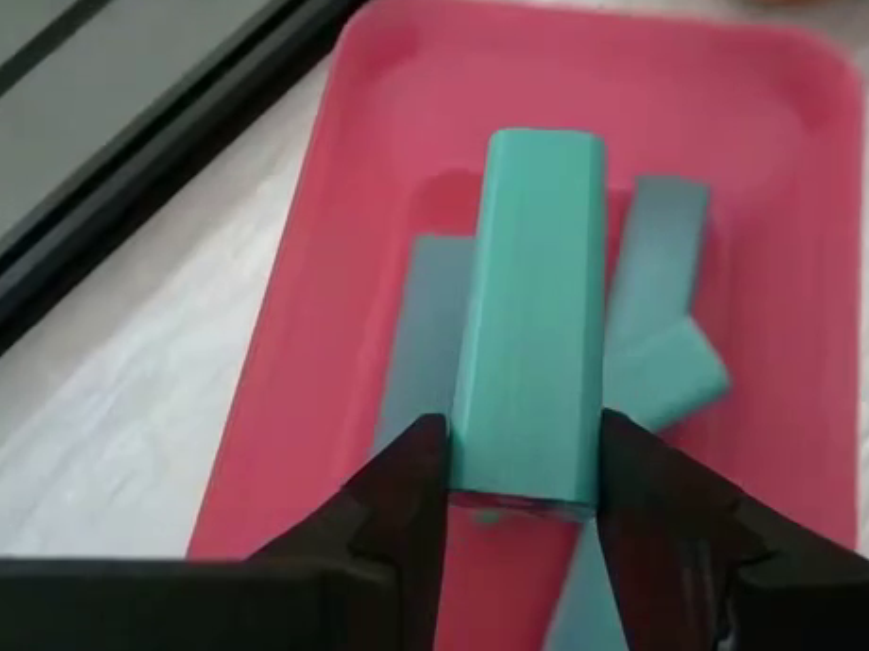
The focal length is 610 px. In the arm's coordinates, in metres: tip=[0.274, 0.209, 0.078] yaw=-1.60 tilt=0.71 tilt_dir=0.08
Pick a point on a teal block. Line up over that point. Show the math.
Teal block: pixel (531, 334)
Spot straight below the gripper: (500, 446)
Gap right in the picture ≈ 0.007 m
Gap up in the picture ≈ 0.015 m
Picture right, in the arm's axes = (cos(yaw), sin(yaw)) = (cos(-1.60), sin(-1.60)) = (-0.029, -1.000)
Picture up, in the arm's axes = (-sin(yaw), cos(yaw)) = (1.000, -0.029)
Move = gap right × picture right + gap up × picture up = 0.007 × (-0.029, -1.000) + 0.015 × (1.000, -0.029) = (0.015, -0.007) m
New position = tip + move = (0.274, 0.209) + (0.015, -0.007) = (0.289, 0.202) m
Length of the move = √(0.015² + (-0.007)²) = 0.017 m
Lined up already (within 0.02 m)? 0.017 < 0.02, so yes
